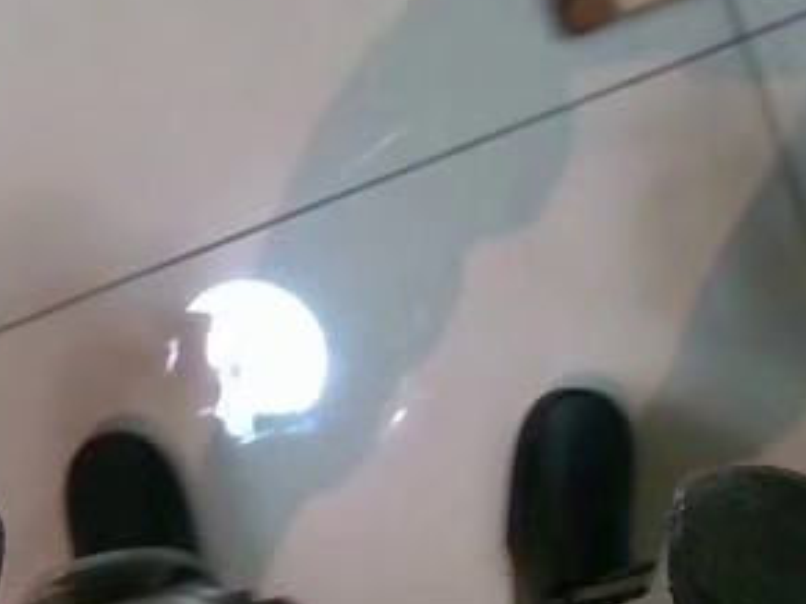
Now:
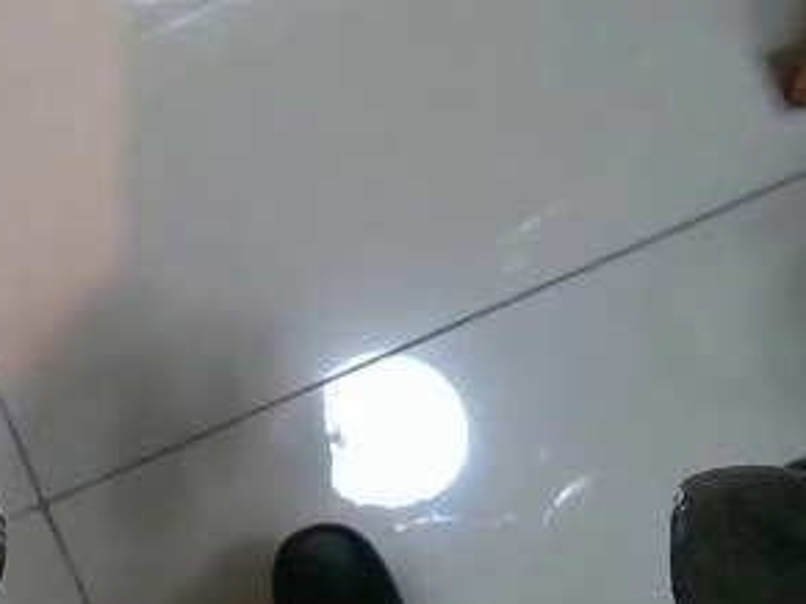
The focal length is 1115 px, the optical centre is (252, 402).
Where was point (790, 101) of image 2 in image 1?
[568, 27]
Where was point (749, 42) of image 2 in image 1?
out of view
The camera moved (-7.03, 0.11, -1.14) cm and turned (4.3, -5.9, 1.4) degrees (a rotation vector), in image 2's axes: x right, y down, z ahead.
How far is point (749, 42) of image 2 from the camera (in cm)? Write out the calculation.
Match in image 1: out of view, so can't triangulate
Depth ≈ 64.0 cm
